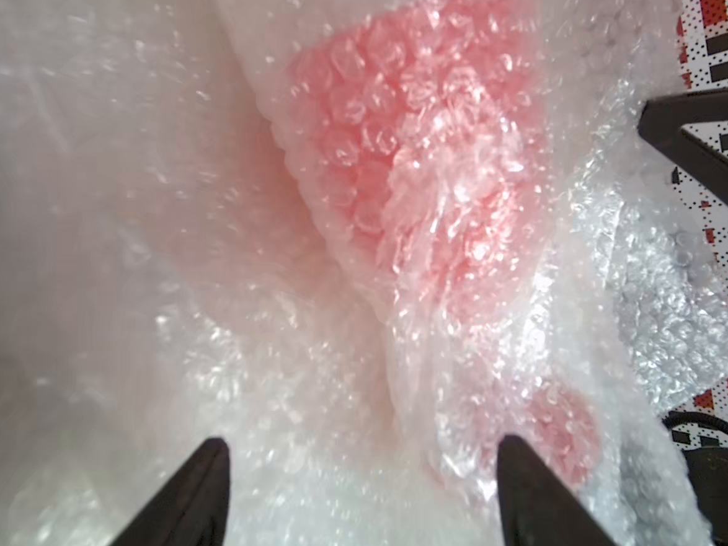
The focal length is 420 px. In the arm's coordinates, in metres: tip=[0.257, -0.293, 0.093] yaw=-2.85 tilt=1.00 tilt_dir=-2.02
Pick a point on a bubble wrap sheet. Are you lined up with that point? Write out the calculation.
Bubble wrap sheet: pixel (62, 287)
Going straight down, the gripper lands at: (219, 412)
Error right in the image: about -0.048 m
Error up in the image: about 0.038 m
Image right, in the arm's axes = (cos(yaw), sin(yaw)) = (cos(-2.85), sin(-2.85)) = (-0.958, -0.287)
Image up, in the arm's axes = (-sin(yaw), cos(yaw)) = (0.287, -0.958)
Move = error right * image right + error up * image up = -0.048 * (-0.958, -0.287) + 0.038 * (0.287, -0.958) = (0.057, -0.023) m
Goal = tip + move = (0.257, -0.293) + (0.057, -0.023) = (0.314, -0.316) m
Distance to move = sqrt(0.057^2 + (-0.023)^2) = 0.061 m
Lined up (within 0.02 m)? 0.061 >= 0.02, so no
